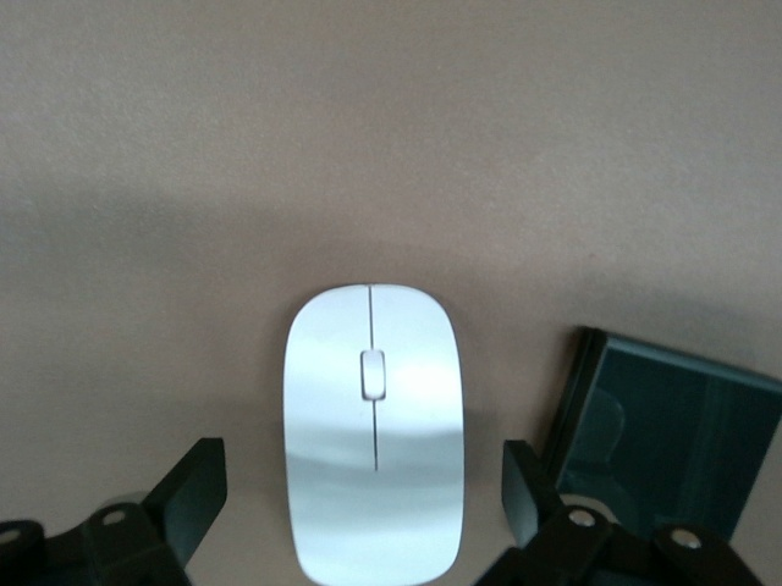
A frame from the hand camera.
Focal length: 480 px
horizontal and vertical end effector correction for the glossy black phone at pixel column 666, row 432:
Right by 10 cm and up by 2 cm.
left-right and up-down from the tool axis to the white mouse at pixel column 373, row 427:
Right by 0 cm and up by 2 cm.
